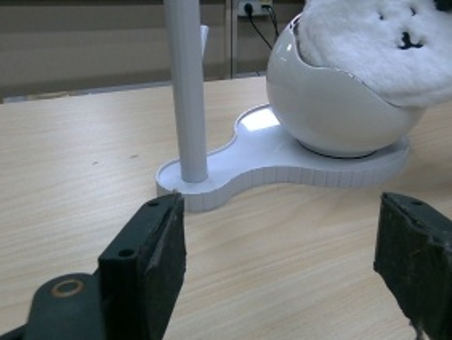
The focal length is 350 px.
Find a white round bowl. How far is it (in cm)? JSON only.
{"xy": [329, 109], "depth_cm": 25.1}
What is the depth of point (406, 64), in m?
0.241
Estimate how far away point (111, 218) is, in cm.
23.7
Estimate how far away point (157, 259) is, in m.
0.077
